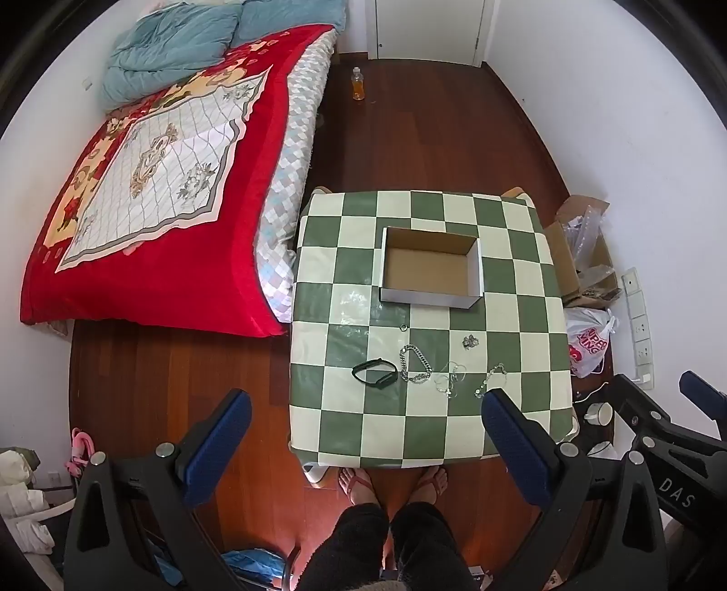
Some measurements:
**What distance is pixel (x=230, y=483) from the camera at (meters)?**
0.821

**What distance is pixel (x=588, y=356) from the camera at (meters)?**
0.742

**What distance is pixel (x=446, y=105) from the camera at (meters)?**
1.341

**What distance is pixel (x=199, y=278) from the camera at (meters)?**
0.531

**What distance is pixel (x=197, y=180) from the camera at (meters)?**
0.597

**What distance is pixel (x=412, y=125) from the camera at (meters)?**
1.277

